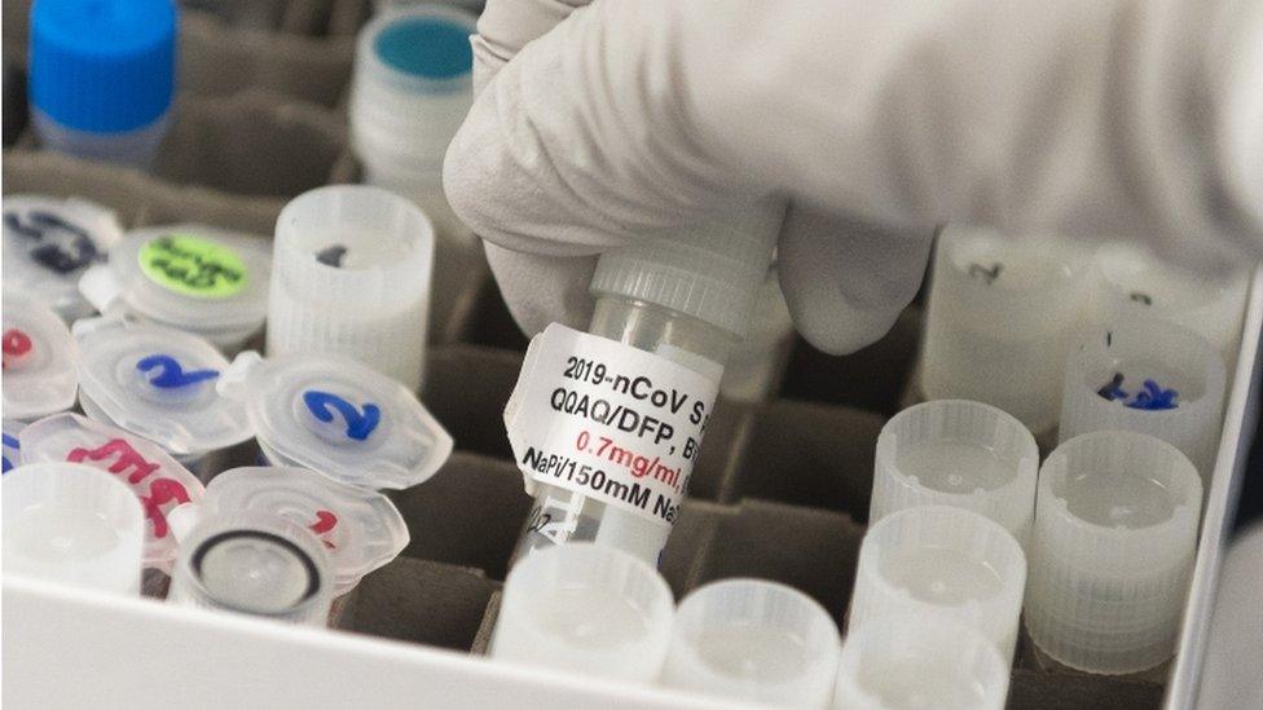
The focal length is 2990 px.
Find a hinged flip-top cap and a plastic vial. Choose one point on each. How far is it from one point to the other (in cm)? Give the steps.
Hinged flip-top cap: at (337, 419), depth ≈ 22.1 cm
Plastic vial: at (674, 327), depth ≈ 21.0 cm
Gap in the image plane ≈ 2.6 cm
Depth gap = 22.1 - 21.0 = 1.1 cm
Distance = √(gap in the image plane² + depth gap²) = √(2.6² + 1.1²) = 2.8 cm
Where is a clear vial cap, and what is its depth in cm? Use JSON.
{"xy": [1112, 551], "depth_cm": 20.8}
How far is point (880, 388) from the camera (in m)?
0.26
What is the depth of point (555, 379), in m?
0.21
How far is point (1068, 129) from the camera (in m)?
0.18
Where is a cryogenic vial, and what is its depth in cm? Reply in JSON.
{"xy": [634, 383], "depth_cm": 20.5}
